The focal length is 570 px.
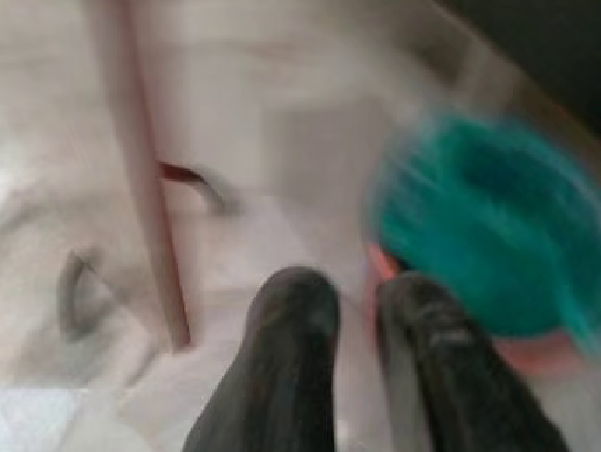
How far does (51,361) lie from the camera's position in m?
0.739

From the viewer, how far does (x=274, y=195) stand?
87.6cm

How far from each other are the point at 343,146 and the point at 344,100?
3.85 inches

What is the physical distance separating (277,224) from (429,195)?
13.40 inches

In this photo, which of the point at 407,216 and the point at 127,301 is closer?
the point at 407,216

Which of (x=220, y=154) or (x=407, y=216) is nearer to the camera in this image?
(x=407, y=216)

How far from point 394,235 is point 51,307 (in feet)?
1.644

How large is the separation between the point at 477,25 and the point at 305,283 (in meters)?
0.822

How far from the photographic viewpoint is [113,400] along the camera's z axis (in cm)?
71.6

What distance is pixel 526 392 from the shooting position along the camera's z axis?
65mm

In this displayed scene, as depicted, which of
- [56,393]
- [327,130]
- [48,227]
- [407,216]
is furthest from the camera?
[327,130]

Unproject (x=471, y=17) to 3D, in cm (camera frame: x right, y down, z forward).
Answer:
(24.7, -29.9, 81.3)

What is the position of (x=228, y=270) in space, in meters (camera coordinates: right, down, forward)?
(-0.103, 0.066, 0.814)

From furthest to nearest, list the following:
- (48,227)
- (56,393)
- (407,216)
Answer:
(48,227), (56,393), (407,216)

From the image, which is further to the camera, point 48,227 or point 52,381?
point 48,227

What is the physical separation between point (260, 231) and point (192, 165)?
0.160 m

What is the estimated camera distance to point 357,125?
0.947 m

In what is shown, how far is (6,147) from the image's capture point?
90.6 centimetres

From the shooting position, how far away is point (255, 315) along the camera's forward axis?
8.3 centimetres

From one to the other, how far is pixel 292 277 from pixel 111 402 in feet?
2.304

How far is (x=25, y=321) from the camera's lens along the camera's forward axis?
76.6cm

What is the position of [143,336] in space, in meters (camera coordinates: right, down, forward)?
(-0.210, 0.149, 0.760)

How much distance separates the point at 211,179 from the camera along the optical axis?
88.7 centimetres
